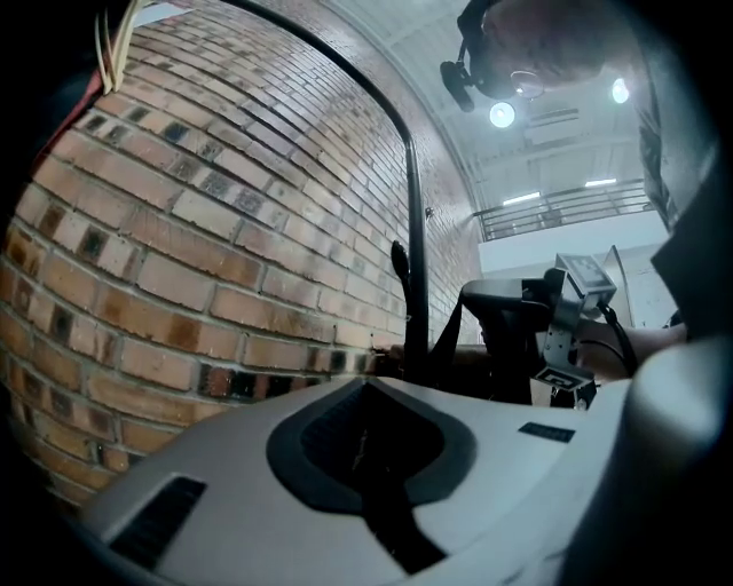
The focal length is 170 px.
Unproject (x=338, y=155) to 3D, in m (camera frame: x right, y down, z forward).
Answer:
(-0.096, -0.433, 0.460)

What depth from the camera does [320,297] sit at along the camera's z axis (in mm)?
373

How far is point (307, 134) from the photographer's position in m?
0.38

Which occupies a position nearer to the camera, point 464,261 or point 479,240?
point 464,261

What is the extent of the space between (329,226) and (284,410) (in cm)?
41.4

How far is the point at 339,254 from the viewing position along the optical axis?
428 millimetres

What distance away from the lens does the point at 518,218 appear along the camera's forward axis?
9.919 ft

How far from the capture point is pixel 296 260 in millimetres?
338

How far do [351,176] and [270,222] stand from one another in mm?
330

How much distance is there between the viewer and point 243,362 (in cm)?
24.1

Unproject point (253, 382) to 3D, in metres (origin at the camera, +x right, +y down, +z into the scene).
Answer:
(-0.198, 0.158, 0.246)

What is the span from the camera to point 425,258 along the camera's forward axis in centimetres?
21.7

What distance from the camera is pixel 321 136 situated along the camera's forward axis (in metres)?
0.41

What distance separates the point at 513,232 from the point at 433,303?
154.58 inches

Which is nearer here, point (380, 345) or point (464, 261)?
point (380, 345)

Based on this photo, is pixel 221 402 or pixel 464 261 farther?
pixel 464 261

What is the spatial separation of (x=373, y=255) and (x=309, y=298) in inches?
10.27

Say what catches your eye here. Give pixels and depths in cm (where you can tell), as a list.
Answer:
- bag (504, 332)
- pole (415, 263): 21.3 cm
